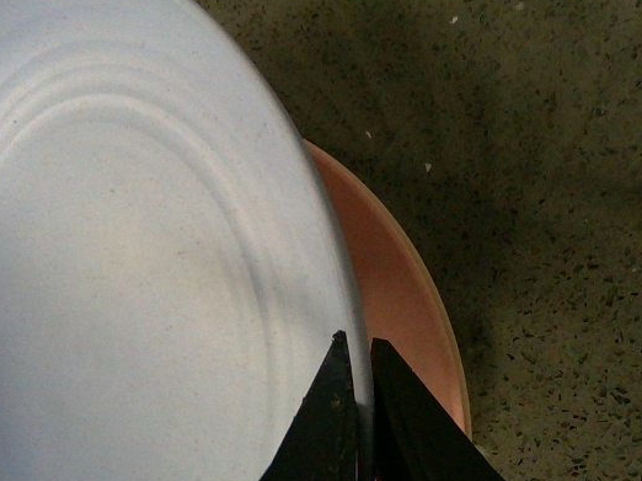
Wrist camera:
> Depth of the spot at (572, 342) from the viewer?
6.0 inches
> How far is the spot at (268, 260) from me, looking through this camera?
4.7 inches
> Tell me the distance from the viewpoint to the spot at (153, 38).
4.9 inches
